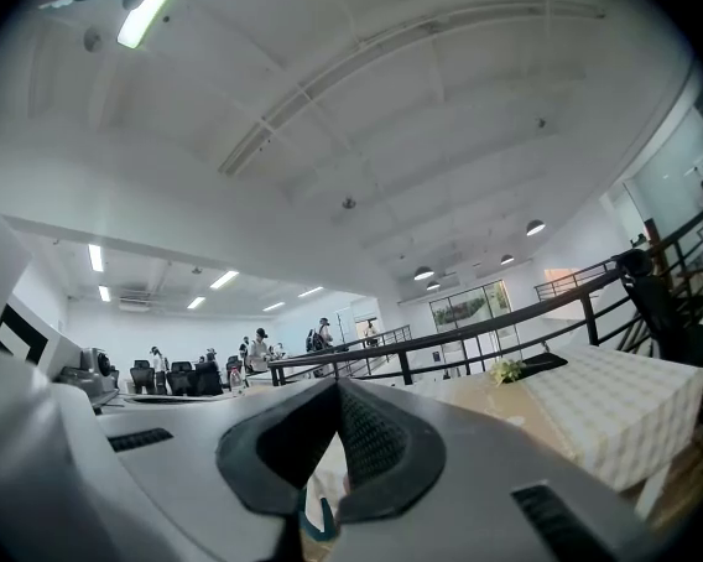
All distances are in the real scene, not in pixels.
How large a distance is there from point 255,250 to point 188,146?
5.297 feet

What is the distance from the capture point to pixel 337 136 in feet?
7.464

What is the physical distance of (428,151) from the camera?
9.291ft

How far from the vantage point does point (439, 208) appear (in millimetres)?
4472

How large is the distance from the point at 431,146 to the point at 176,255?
12.948 ft

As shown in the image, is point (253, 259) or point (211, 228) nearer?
point (211, 228)

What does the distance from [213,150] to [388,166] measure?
273.7cm

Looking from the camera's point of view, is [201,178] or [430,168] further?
[430,168]

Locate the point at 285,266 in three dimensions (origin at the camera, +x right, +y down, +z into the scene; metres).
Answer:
(-0.970, -0.214, 2.633)

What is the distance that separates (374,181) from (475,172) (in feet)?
7.699

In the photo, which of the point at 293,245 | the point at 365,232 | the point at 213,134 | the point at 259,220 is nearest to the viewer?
the point at 213,134

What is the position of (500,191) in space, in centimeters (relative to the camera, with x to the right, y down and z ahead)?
(393.1, -236.1, 395.2)

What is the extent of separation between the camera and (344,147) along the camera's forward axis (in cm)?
248.1

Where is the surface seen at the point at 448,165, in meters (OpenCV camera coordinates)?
(1.939, -2.286, 3.167)

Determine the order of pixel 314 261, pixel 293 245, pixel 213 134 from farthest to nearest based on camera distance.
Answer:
pixel 314 261 > pixel 293 245 > pixel 213 134

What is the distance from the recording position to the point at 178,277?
3.956m

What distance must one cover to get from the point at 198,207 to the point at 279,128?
1253 mm

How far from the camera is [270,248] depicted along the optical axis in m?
2.453

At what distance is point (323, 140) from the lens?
2283 mm

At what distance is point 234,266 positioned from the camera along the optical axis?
195.9 centimetres

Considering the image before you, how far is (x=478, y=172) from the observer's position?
133.24 inches

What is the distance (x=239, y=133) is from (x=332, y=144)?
128.7 centimetres

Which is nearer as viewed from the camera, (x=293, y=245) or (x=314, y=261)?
(x=293, y=245)
